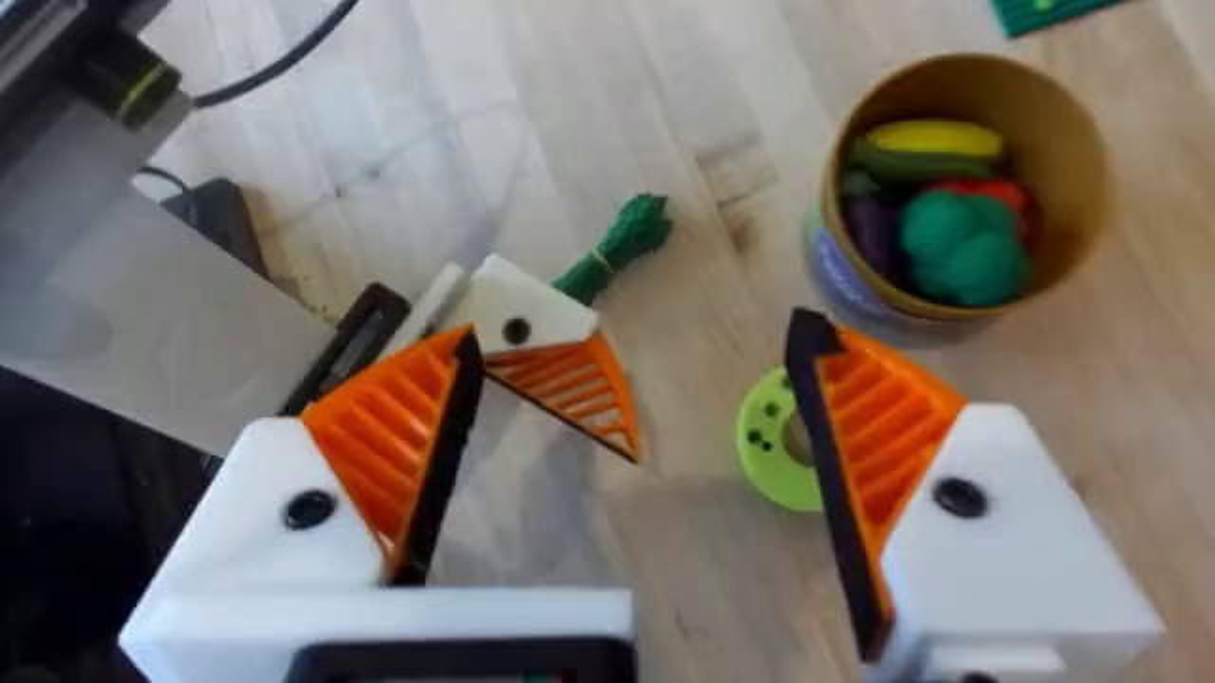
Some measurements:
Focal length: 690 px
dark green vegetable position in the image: [617, 241]
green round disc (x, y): [779, 441]
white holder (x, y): [507, 312]
